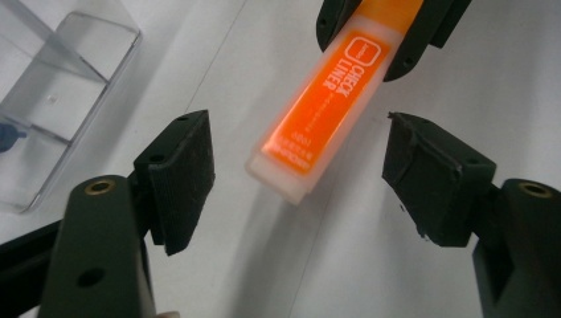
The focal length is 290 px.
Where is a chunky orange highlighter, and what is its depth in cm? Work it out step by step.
Position in the image: (295, 151)
Endpoints: (312, 73), (365, 107)
Size in the image = √((365 − 312)² + (107 − 73)²) = 63 px
Physical size ≈ 2.3 cm
Depth = focal length × physical size / size in the image = 290 × 2.3 / 63 = 10.6 cm
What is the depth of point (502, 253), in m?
0.063
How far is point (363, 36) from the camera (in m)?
0.114
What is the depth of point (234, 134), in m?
0.159
